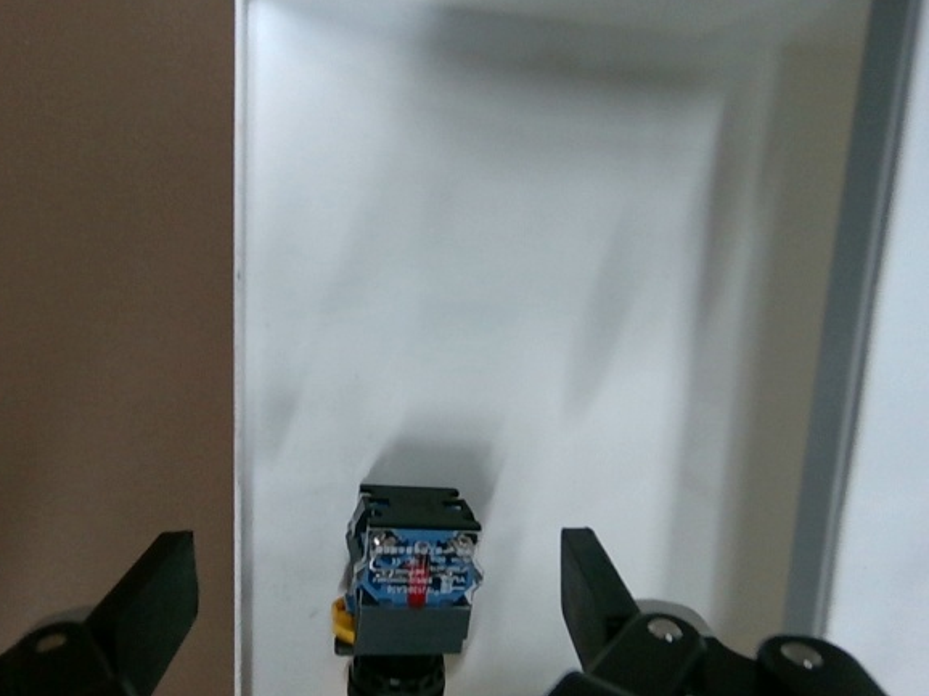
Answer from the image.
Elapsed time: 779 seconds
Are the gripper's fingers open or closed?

Open

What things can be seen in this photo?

Gripper fingers, a white tray, a small black and blue electrical-looking part, a brown surface

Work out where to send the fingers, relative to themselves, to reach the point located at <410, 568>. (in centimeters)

right: 0.9 cm, then down: 1.0 cm, then forward: 0.3 cm

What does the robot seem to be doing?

Probably reaching to pick up a small part

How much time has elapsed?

The elapsed time is 779 seconds.

